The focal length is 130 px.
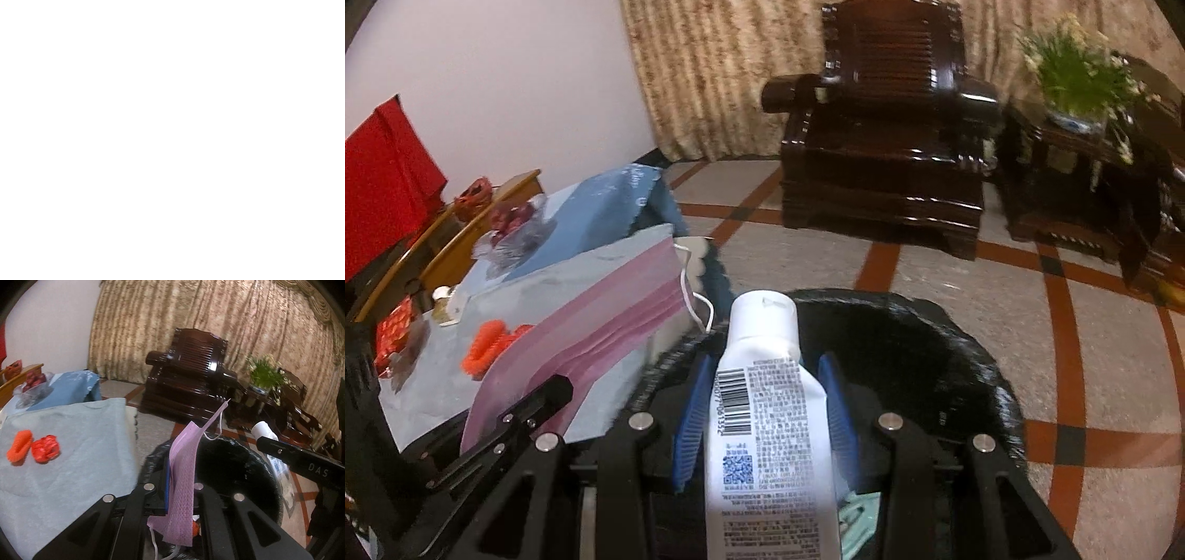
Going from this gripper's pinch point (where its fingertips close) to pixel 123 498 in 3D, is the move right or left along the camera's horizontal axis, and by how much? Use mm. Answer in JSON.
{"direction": "left", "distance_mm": 31}

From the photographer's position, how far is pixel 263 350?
4.259 feet

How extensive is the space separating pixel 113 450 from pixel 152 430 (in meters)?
0.890

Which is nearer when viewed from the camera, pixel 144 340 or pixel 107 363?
pixel 144 340

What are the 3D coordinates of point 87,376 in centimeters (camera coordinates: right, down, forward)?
(-59.0, -35.0, 73.9)

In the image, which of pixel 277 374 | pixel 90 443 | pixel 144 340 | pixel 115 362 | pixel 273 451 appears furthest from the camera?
pixel 115 362

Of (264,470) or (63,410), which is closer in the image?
(264,470)

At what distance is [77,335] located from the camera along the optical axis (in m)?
1.315

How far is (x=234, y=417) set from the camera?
4.461ft

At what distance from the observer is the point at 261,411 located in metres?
1.732

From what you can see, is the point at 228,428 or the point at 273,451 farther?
the point at 228,428

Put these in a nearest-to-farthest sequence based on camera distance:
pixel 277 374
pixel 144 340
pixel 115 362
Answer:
pixel 277 374, pixel 144 340, pixel 115 362

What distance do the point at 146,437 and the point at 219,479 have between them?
2.562 ft

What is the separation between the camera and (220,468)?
0.367m

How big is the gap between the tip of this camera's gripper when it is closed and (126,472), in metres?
0.132

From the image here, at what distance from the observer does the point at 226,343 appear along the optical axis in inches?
51.26

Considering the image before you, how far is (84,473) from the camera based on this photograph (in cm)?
21.2

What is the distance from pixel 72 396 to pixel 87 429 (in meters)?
0.334

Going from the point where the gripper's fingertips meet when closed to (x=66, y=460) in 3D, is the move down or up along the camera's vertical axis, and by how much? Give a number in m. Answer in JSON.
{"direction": "down", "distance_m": 0.040}

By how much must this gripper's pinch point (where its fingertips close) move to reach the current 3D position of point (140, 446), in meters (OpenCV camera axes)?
(-0.243, 0.115, 0.843)

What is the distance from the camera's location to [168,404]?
1.227 m

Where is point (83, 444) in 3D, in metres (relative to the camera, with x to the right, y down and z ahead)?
(-0.213, 0.044, 0.264)

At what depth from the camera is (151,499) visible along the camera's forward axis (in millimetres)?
71

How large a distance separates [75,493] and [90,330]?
2.601 m

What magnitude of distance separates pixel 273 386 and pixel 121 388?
198.7 cm

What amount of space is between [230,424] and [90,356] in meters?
2.505

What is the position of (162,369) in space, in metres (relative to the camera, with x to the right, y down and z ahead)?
(-0.099, -0.556, 1.201)
